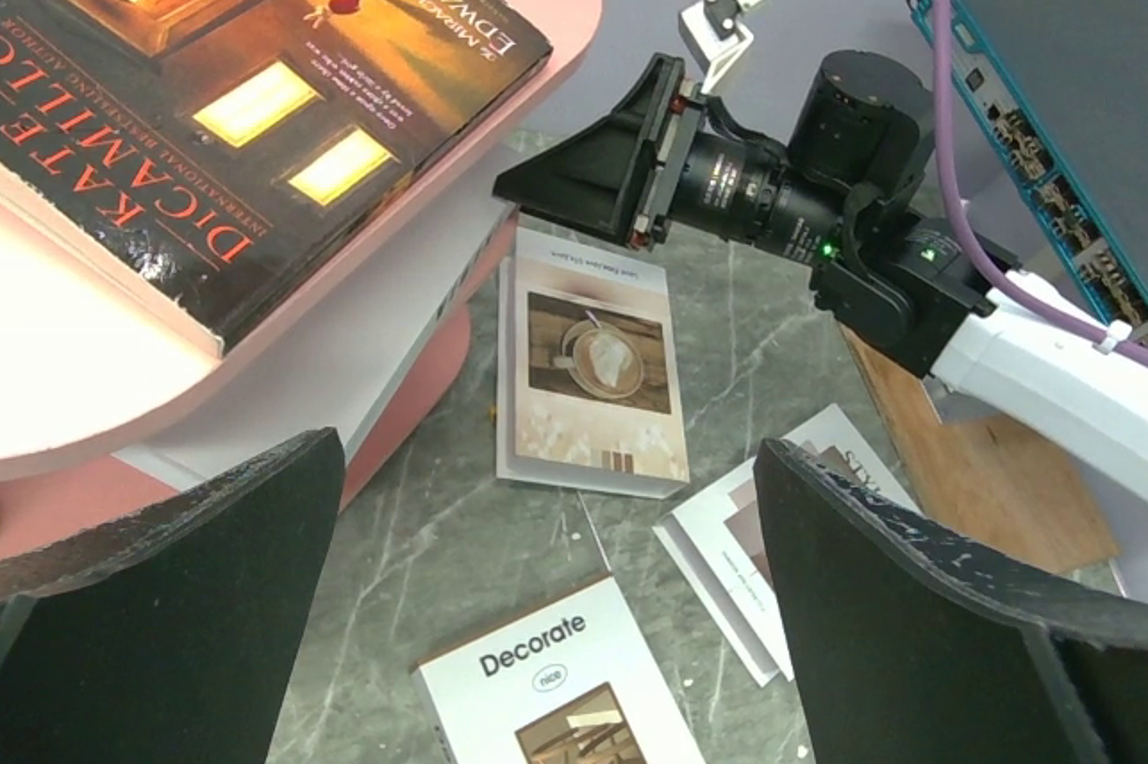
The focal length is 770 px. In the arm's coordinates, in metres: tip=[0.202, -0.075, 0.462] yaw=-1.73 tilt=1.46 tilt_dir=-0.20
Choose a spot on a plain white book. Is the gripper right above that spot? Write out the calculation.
Plain white book: at (550, 707)
Where the gripper would land: (338, 725)
Gap right in the image ~ 0.133 m
Gap up in the image ~ 0.013 m
Image right, in the arm's axes = (cos(yaw), sin(yaw)) = (cos(-1.73), sin(-1.73)) = (-0.159, -0.987)
Image up, in the arm's axes = (-sin(yaw), cos(yaw)) = (0.987, -0.159)
Move = gap right * image right + gap up * image up = 0.133 * (-0.159, -0.987) + 0.013 * (0.987, -0.159) = (-0.008, -0.133) m
Goal = tip + move = (0.202, -0.075) + (-0.008, -0.133) = (0.194, -0.208) m
Length of the move = sqrt((-0.008)**2 + (-0.133)**2) = 0.133 m
Lined up (within 0.02 m)? 0.133 >= 0.02, so no
